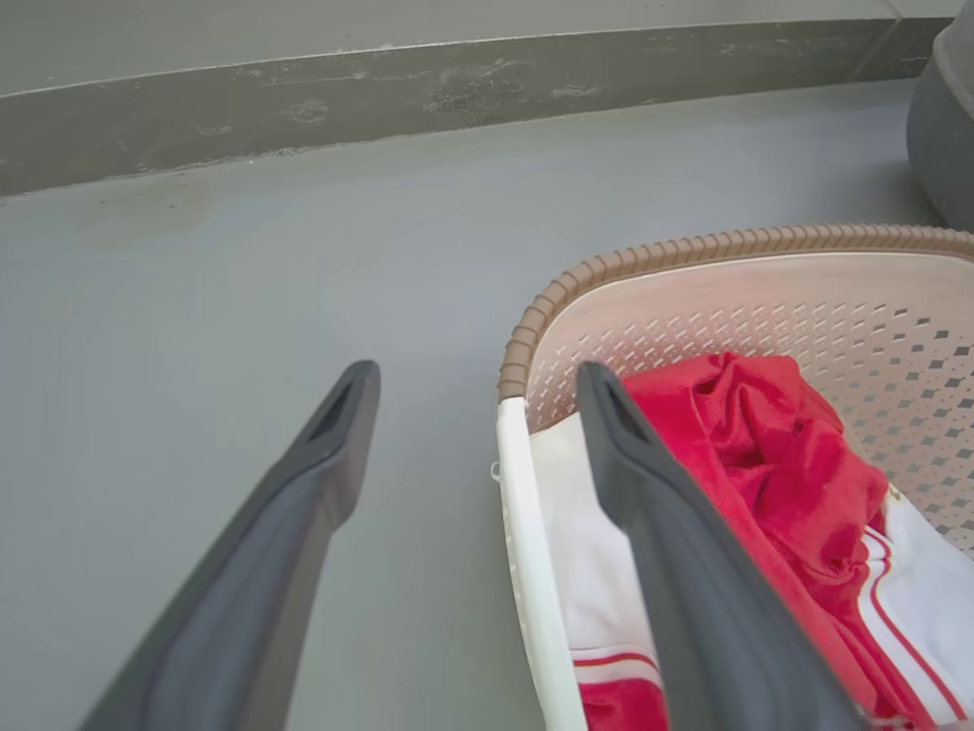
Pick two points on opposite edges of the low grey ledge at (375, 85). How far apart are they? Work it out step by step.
Actual span ~ 6.7 cm
Endpoints: (371, 50), (383, 137)
Span in pixels = sqrt((383 - 371)**2 + (137 - 50)**2) = 88 px
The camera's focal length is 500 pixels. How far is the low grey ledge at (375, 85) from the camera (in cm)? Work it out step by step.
Depth = focal length * actual span / span in pixels = 500 * 6.7 / 88 = 38.1 cm
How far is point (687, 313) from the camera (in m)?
0.238
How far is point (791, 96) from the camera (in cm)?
48.0
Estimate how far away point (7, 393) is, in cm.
28.9
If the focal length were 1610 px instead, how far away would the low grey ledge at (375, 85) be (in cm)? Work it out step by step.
Depth = focal length * actual span / span in pixels = 1610 * 6.7 / 88 = 122.6 cm
